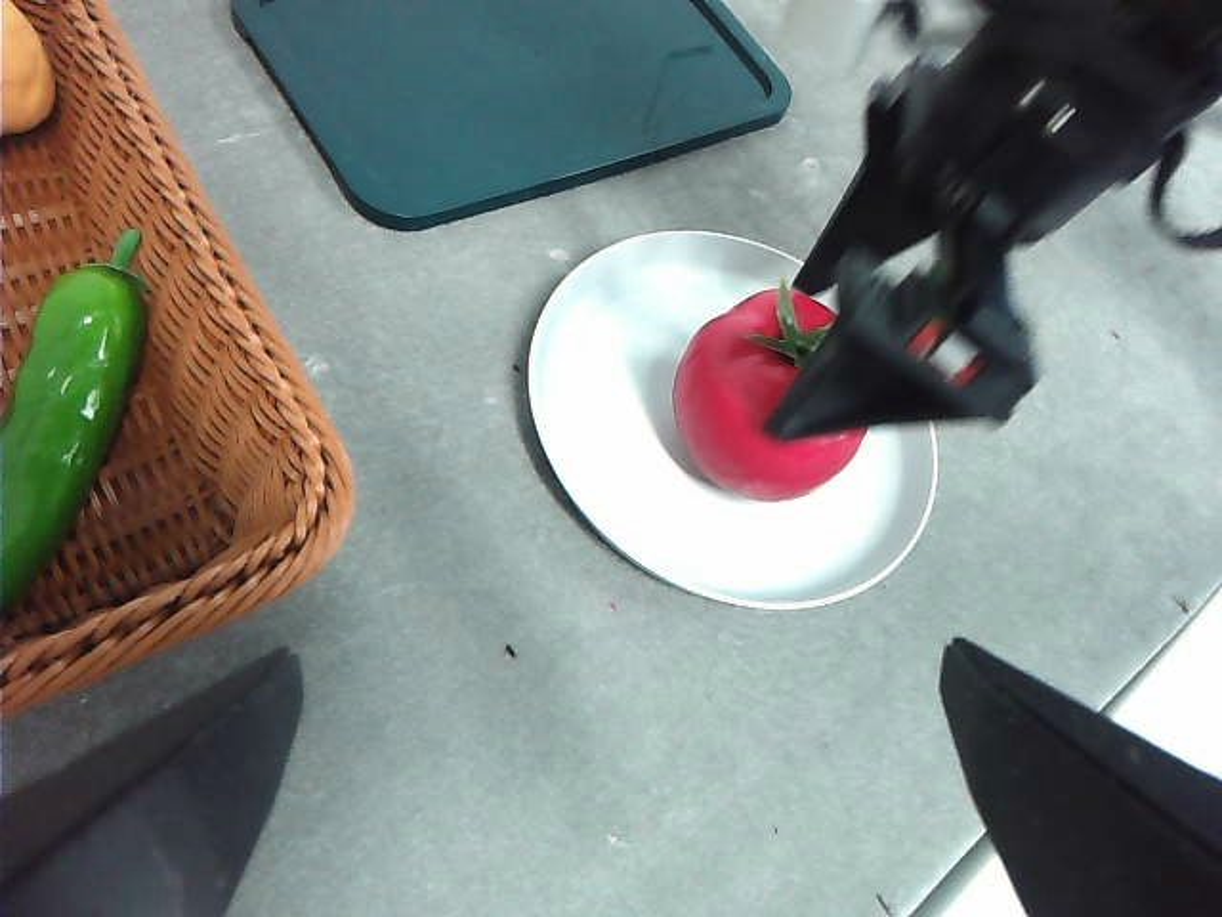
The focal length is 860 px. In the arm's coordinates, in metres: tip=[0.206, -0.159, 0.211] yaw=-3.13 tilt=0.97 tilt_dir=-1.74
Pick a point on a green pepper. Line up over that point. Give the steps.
Green pepper: pixel (67, 409)
Going straight down, the gripper lands at: (487, 879)
Error right in the image ~ -0.146 m
Error up in the image ~ 0.122 m
Image right, in the arm's axes = (cos(yaw), sin(yaw)) = (cos(-3.13), sin(-3.13)) = (-1.000, -0.012)
Image up, in the arm's axes = (-sin(yaw), cos(yaw)) = (0.012, -1.000)
Move = error right * image right + error up * image up = -0.146 * (-1.000, -0.012) + 0.122 * (0.012, -1.000) = (0.147, -0.120) m
New position = tip + move = (0.206, -0.159) + (0.147, -0.120) = (0.353, -0.279) m
Distance to move = sqrt(0.147**2 + (-0.120)**2) = 0.190 m
Lined up before the move (within 0.02 m)? 0.190 >= 0.02, so no
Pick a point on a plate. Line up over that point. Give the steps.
Plate: pixel (611, 461)
Going straight down, the gripper lands at: (487, 879)
Error right in the image ~ 0.037 m
Error up in the image ~ 0.156 m
Image right, in the arm's axes = (cos(yaw), sin(yaw)) = (cos(-3.13), sin(-3.13)) = (-1.000, -0.012)
Image up, in the arm's axes = (-sin(yaw), cos(yaw)) = (0.012, -1.000)
Move = error right * image right + error up * image up = 0.037 * (-1.000, -0.012) + 0.156 * (0.012, -1.000) = (-0.035, -0.156) m
New position = tip + move = (0.206, -0.159) + (-0.035, -0.156) = (0.171, -0.315) m
Distance to move = sqrt((-0.035)**2 + (-0.156)**2) = 0.160 m
Lined up before the move (within 0.02 m)? 0.160 >= 0.02, so no
